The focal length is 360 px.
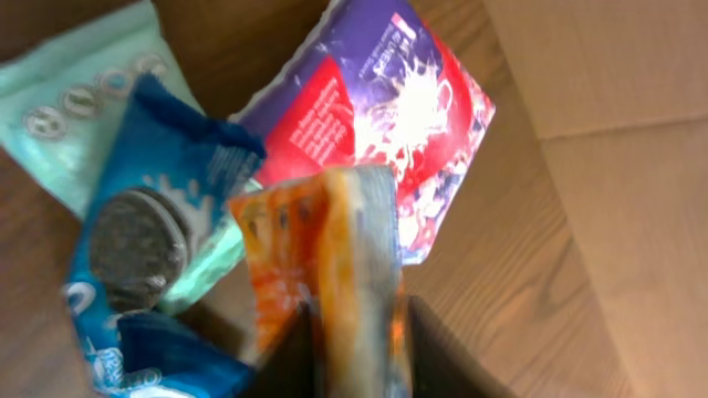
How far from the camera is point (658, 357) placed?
413mm

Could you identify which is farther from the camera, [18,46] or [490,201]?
[490,201]

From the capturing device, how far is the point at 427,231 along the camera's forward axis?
206mm

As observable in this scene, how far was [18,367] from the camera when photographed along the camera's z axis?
157 mm

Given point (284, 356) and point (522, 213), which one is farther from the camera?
point (522, 213)

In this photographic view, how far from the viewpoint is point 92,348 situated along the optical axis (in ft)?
0.43

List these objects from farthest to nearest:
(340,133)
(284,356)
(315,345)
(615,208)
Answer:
(615,208), (340,133), (315,345), (284,356)

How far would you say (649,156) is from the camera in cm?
31.2

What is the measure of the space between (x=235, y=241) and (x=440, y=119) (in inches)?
5.23

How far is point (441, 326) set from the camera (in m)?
0.29

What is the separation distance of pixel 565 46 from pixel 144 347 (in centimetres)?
36.9

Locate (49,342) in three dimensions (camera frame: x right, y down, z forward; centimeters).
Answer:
(-13.8, 6.6, 16.2)

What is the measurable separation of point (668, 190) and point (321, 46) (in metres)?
0.34

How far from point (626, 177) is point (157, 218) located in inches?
15.23

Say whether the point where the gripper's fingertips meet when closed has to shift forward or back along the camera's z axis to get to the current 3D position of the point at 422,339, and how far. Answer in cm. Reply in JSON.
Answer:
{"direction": "back", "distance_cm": 2.0}

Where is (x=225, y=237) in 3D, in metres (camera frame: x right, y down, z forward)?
(-0.061, 0.019, 0.175)

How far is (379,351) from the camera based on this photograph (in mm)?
79

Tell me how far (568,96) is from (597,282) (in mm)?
222

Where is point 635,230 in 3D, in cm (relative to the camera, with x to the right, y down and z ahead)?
(28.2, 3.3, 35.1)

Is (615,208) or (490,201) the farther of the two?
(615,208)

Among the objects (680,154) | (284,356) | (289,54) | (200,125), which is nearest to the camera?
(284,356)

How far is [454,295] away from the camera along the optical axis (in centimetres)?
29.5

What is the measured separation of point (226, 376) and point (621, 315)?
44.8 centimetres

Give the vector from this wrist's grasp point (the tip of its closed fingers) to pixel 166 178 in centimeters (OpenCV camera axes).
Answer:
(-6.9, -4.2, 4.0)

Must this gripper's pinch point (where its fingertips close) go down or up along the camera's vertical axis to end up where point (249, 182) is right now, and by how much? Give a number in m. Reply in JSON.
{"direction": "up", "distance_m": 0.041}

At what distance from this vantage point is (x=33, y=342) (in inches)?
6.28

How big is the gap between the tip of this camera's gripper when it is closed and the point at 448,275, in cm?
21.5
